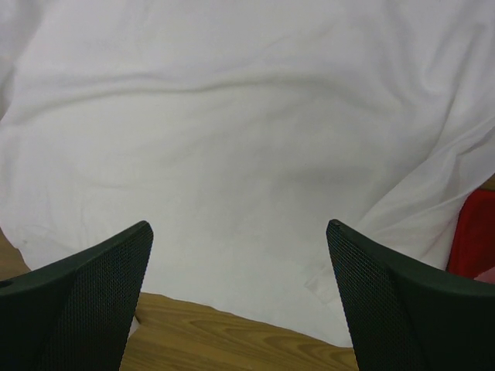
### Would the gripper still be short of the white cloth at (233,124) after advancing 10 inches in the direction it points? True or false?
false

